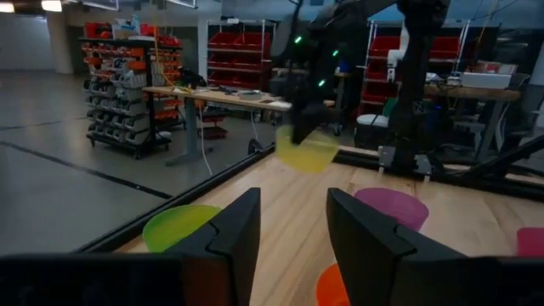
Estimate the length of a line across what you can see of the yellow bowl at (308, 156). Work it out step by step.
Actual span ≈ 12.2 cm
Opposite edges: (276, 144), (334, 156)
Span in pixels = √((334 - 276)² + (156 - 144)²) = 59 px
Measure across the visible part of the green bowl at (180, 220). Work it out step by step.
Actual span ≈ 9.9 cm
Opposite edges: (145, 242), (205, 205)
Span in pixels = √((205 - 145)² + (242 - 205)²) = 70 px
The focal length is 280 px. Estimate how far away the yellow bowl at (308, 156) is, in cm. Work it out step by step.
Depth = focal length × actual span / span in pixels = 280 × 12.2 / 59 = 57.9 cm
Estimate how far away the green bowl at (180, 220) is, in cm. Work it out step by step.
Depth = focal length × actual span / span in pixels = 280 × 9.9 / 70 = 39.6 cm
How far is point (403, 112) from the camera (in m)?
0.665
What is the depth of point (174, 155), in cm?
325.5
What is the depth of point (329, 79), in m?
0.509
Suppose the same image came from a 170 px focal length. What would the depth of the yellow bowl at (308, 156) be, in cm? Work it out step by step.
Depth = focal length × actual span / span in pixels = 170 × 12.2 / 59 = 35.2 cm
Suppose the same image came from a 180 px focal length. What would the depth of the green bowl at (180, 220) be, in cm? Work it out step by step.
Depth = focal length × actual span / span in pixels = 180 × 9.9 / 70 = 25.5 cm
